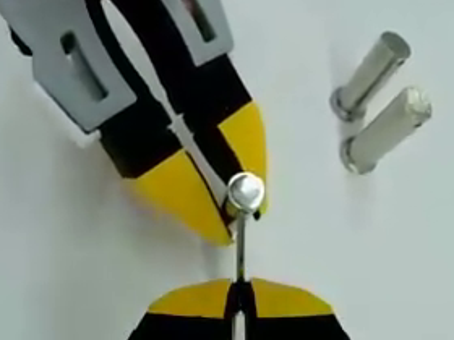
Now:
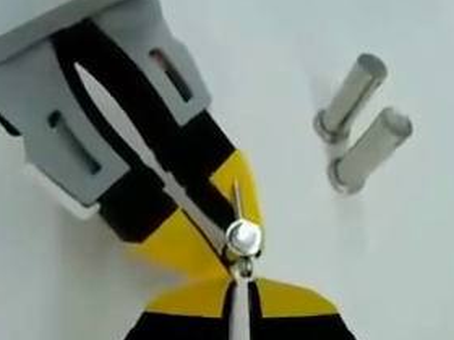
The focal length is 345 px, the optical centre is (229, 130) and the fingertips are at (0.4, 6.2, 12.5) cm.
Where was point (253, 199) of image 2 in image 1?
[261, 155]
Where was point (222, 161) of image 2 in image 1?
[235, 109]
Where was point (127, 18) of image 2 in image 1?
out of view
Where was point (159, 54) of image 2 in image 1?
out of view
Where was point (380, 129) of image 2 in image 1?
[398, 110]
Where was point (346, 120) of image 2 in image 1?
[363, 99]
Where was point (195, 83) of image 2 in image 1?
[219, 24]
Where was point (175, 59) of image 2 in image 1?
out of view
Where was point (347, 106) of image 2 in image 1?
[366, 84]
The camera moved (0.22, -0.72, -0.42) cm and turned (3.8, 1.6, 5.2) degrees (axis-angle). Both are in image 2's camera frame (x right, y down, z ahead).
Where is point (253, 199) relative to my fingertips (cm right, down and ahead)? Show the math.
Match in image 1: (261, 155)
Lens distortion: too large to triangulate
Depth by eye ≈ 14.5 cm
Right of the camera = (x - centre x) · depth / focal length = (253 - 229) · 14.5 / 345 = 1.0 cm
Down from the camera = (y - centre y) · depth / focal length = (199 - 130) · 14.5 / 345 = 2.9 cm
From the fingertips = (right, down, depth) - fingertips = (1.0, 2.9, 14.5) - (0.4, 6.2, 12.5) = (0.6, -3.3, 2.0) cm
Between the fingers? no
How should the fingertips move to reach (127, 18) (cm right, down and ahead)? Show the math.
Match in image 1: out of view, so can't triangulate
Depth by eye ≈ 13.1 cm
Right of the camera ≈ -4.2 cm
Down from the camera ≈ -4.6 cm
From the fingertips = (right, down, depth) - fingertips = (-4.2, -4.6, 13.1) - (0.4, 6.2, 12.5) = (-4.6, -10.8, 0.6) cm
Between the fingers? no
